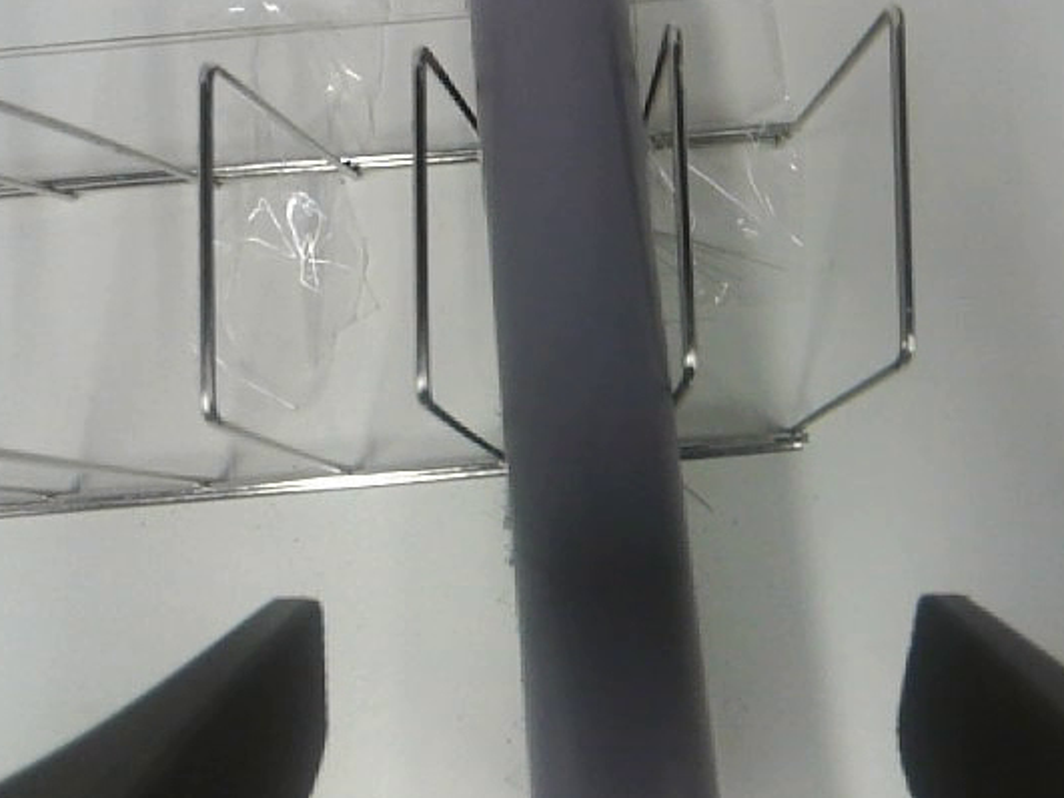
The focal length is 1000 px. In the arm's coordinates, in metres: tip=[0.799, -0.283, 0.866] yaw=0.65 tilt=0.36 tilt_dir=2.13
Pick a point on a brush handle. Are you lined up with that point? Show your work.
Brush handle: at (584, 462)
Where the gripper would land: (601, 606)
Gap right in the picture: about -0.003 m
Gap up in the picture: about 0.022 m
Picture right, in the arm's axes = (cos(yaw), sin(yaw)) = (cos(0.65), sin(0.65)) = (0.796, 0.605)
Picture up, in the arm's axes = (-sin(yaw), cos(yaw)) = (-0.605, 0.796)
Move = gap right * picture right + gap up * picture up = -0.003 * (0.796, 0.605) + 0.022 * (-0.605, 0.796) = (-0.016, 0.016) m
New position = tip + move = (0.799, -0.283) + (-0.016, 0.016) = (0.783, -0.267) m
Length of the move = sqrt((-0.016)^2 + 0.016^2) = 0.023 m
Lined up (within 0.02 m)? 0.023 >= 0.02, so no
